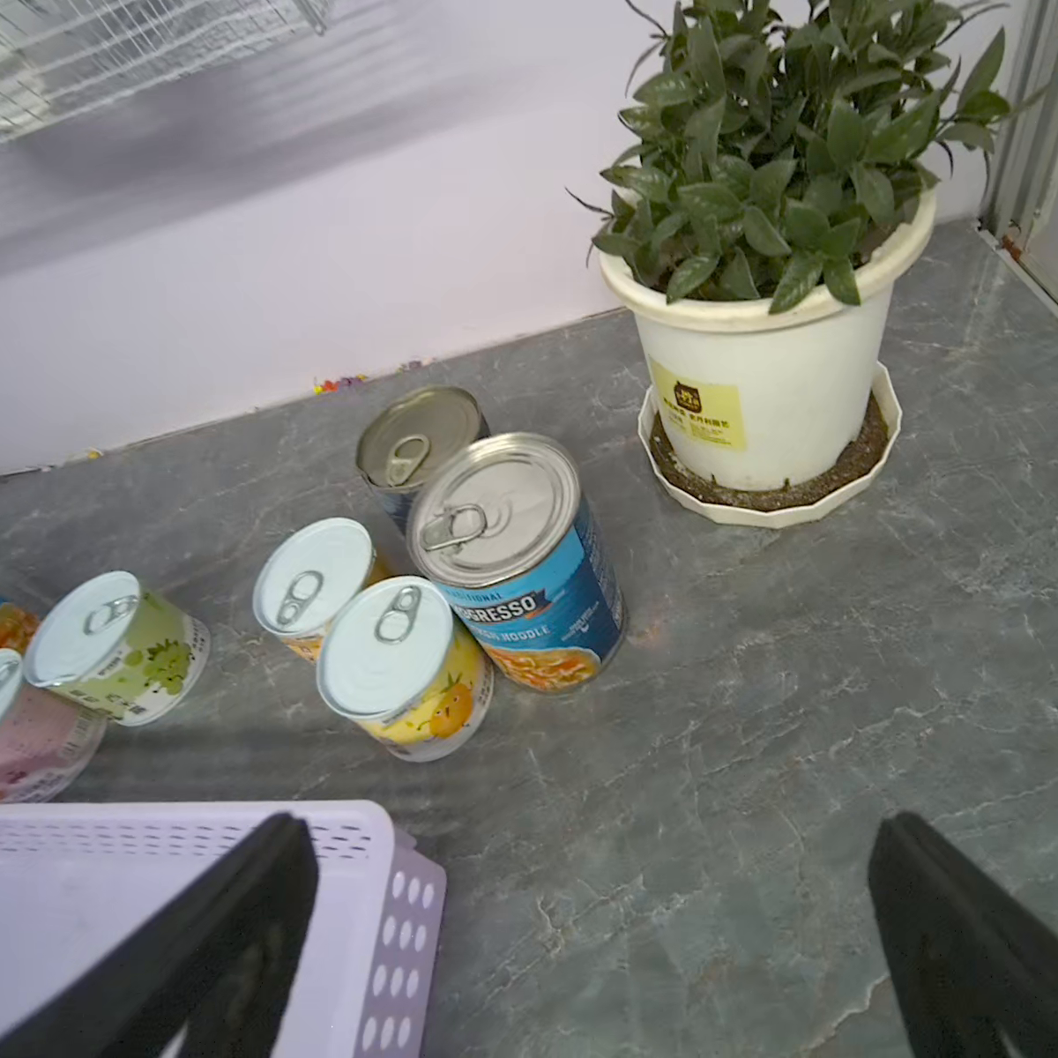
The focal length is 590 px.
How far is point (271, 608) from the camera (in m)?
0.345
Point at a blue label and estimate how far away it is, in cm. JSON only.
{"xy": [543, 622], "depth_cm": 28.0}
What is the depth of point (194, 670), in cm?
40.1
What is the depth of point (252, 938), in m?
0.081
